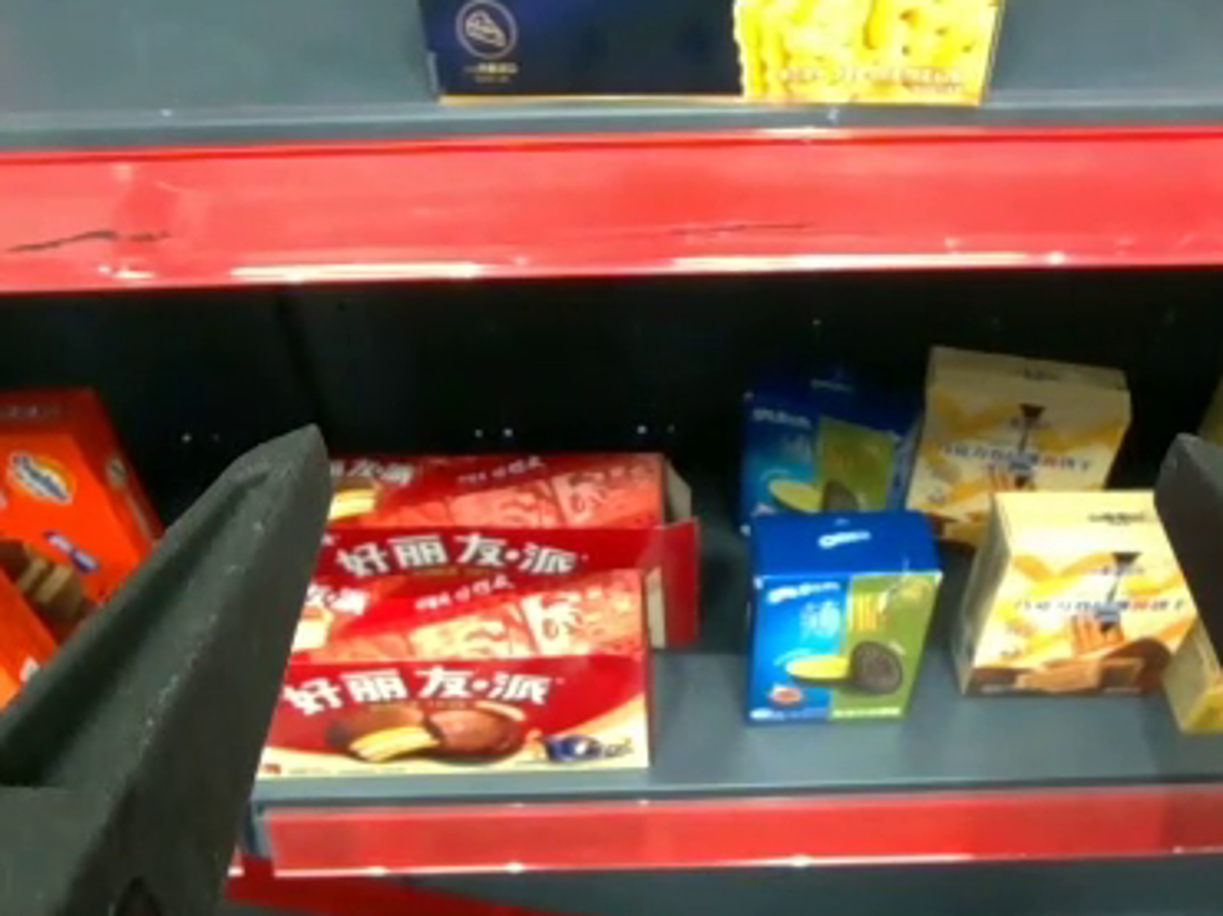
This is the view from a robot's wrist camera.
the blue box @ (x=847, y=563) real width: 97 millimeters
